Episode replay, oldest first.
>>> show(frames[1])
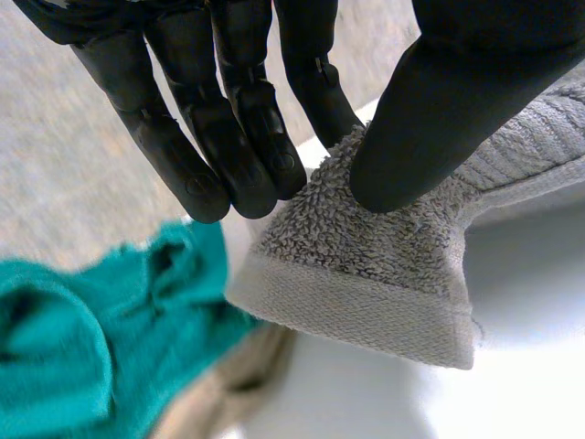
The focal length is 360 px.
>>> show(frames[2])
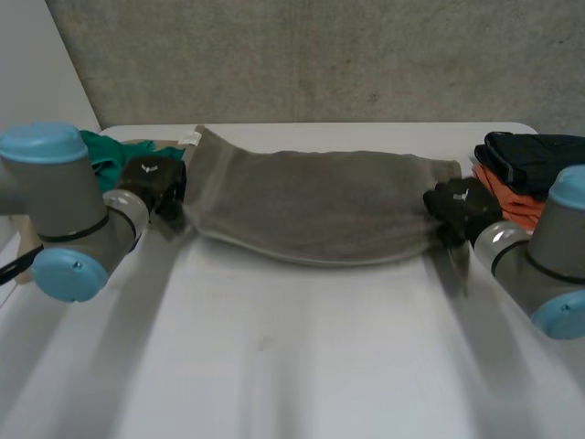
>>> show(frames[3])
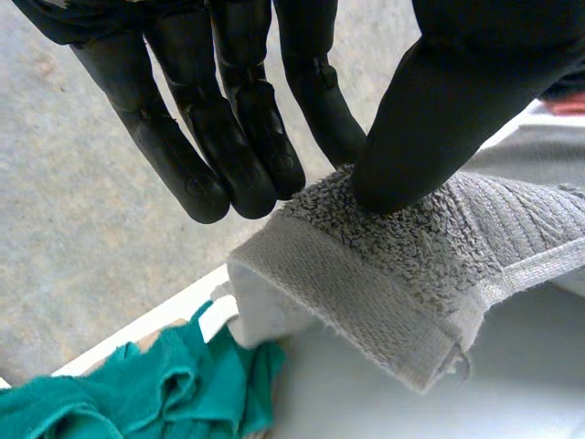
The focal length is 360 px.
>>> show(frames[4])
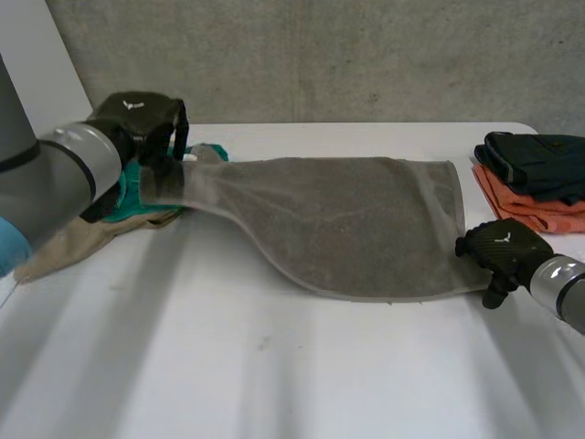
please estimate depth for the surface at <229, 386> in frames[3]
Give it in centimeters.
31.2 centimetres

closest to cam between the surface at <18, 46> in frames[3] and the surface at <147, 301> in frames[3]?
the surface at <18, 46> in frames[3]

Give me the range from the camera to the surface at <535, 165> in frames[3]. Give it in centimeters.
50.4 centimetres

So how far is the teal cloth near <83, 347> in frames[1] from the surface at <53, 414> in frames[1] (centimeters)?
3.5 centimetres

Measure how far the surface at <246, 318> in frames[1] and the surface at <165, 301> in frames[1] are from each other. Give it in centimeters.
5.8 centimetres

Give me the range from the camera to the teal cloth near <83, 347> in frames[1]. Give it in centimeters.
21.1 centimetres

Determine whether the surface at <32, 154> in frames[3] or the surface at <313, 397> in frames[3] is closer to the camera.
the surface at <313, 397> in frames[3]

